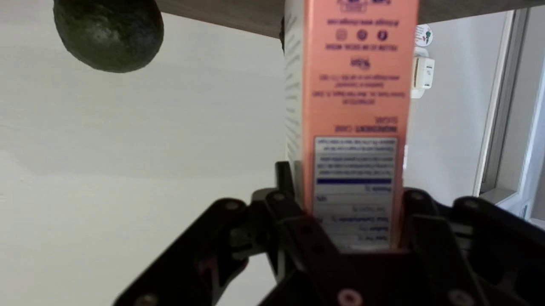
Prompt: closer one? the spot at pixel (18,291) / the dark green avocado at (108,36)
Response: The dark green avocado at (108,36)

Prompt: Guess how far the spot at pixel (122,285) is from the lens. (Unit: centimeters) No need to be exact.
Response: 44 centimeters

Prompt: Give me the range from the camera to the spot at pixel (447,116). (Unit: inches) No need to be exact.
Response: 41 inches

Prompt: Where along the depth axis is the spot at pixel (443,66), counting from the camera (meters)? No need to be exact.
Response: 0.97 meters

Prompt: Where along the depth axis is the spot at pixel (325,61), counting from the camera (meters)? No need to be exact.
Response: 0.13 meters

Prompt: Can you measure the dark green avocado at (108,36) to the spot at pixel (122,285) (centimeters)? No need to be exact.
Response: 38 centimeters

